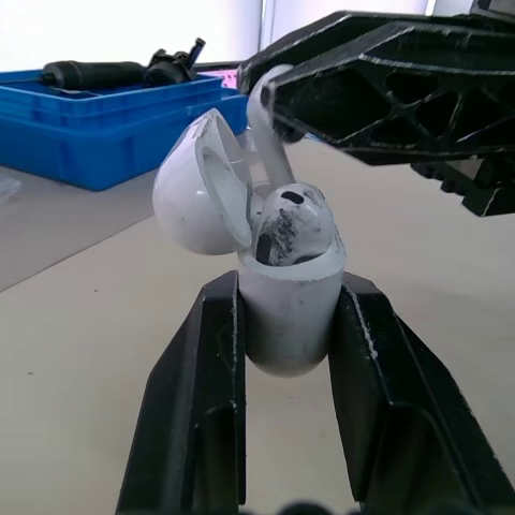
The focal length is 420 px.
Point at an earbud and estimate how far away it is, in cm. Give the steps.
Location: (295, 233)
Opposite edges: (295, 184), (295, 264)
Span in pixels = 264 - 184 = 80 px
Real span: about 1.4 cm
Depth = focal length * real span / span in pixels = 420 * 1.4 / 80 = 7.3 cm
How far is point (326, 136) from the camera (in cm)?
8.2
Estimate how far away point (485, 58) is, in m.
0.081
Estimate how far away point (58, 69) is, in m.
0.498
